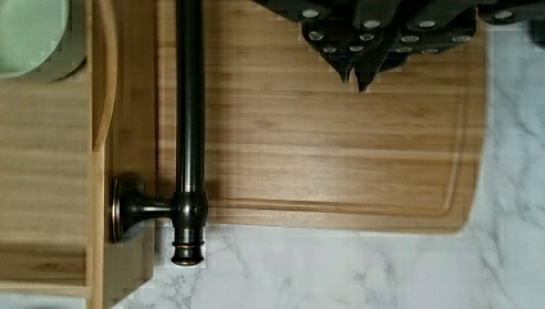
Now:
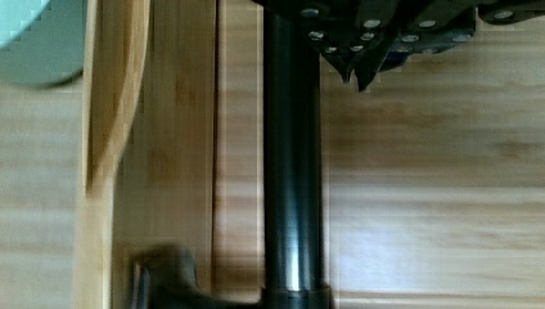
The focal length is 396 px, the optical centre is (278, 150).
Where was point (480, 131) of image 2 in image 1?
[247, 114]
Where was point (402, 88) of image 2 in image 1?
[209, 87]
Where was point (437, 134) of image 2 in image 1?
[226, 114]
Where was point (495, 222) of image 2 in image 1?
[251, 162]
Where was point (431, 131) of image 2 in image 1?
[223, 113]
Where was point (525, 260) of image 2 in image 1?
[263, 182]
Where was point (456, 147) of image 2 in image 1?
[235, 122]
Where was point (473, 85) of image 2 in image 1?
[246, 88]
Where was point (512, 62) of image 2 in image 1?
[267, 76]
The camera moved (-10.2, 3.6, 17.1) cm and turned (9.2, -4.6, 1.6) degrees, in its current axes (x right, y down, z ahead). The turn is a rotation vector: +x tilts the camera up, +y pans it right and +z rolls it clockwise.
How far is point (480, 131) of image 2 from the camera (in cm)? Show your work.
Same point in image 1: (247, 114)
Lens distortion: small
Corrected for the turn = (247, 114) rotated by (-9.2, 4.6, -1.6) degrees = (279, 178)
Disparity in x = 279 - 480 = -201 px
Pixels from centre = 279 - 278 = 1 px
Depth = (focal length × move right - pixels from centre × move ahead) / disparity = (396 × (-10.2) - 1 × 17.1) / (-201) = (-4039.2 - 17.1) / (-201) = -4056.3 / (-201) = 20.2 cm
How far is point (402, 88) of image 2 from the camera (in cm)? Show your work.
Same point in image 1: (209, 87)
Lens distortion: small
Corrected for the turn = (209, 87) rotated by (-9.2, 4.6, -1.6) degrees = (241, 153)
Disparity in x = 241 - 402 = -161 px
Pixels from centre = 241 - 278 = -37 px
Depth = (focal length × move right - pixels from centre × move ahead) / disparity = (396 × (-10.2) - (-37) × 17.1) / (-161) = (-4039.2 - (-632.7)) / (-161) = -3406.5 / (-161) = 21.2 cm
